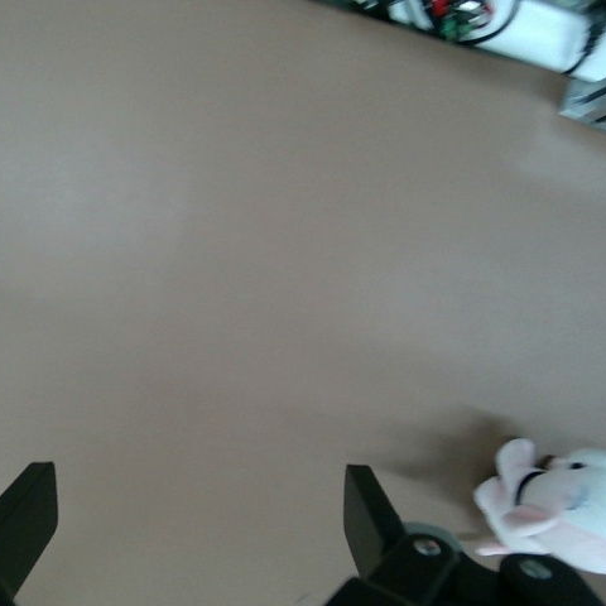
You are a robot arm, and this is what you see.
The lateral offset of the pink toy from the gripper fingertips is 0.308 meters right.
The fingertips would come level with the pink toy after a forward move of 0.253 meters.
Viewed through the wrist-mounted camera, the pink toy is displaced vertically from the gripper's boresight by 0.140 meters down.
